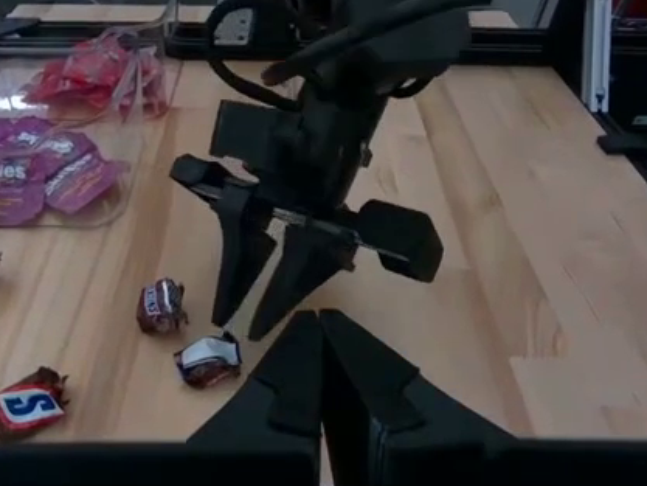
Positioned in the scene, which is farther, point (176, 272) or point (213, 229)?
point (213, 229)

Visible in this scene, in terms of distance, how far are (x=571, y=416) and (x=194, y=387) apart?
0.771 feet

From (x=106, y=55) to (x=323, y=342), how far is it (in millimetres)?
570

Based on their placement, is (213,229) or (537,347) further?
(213,229)

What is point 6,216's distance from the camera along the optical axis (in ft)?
1.290

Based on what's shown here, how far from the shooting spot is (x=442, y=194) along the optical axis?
474 millimetres

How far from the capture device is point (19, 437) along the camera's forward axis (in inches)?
10.76

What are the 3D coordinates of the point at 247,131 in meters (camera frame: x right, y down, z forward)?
(-0.042, -0.062, 0.275)

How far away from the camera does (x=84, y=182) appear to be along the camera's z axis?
41.6cm

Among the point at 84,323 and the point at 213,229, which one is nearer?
the point at 84,323

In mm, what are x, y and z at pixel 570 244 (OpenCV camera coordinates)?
(203, 1, 442)

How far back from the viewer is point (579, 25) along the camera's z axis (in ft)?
2.081

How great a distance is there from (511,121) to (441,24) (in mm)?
362

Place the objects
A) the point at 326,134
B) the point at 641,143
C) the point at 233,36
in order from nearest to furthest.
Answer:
the point at 326,134 < the point at 641,143 < the point at 233,36

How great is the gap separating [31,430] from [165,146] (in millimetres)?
302

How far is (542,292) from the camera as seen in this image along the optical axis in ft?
1.312

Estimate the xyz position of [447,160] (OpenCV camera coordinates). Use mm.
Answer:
(120, -81, 513)

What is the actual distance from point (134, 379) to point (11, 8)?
2.099 feet

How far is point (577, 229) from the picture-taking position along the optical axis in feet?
1.496

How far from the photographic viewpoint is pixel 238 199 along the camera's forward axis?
31.2 cm

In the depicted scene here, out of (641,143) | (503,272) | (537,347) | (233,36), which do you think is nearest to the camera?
(537,347)

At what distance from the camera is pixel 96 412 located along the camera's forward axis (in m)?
0.293

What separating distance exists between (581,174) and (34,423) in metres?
0.510
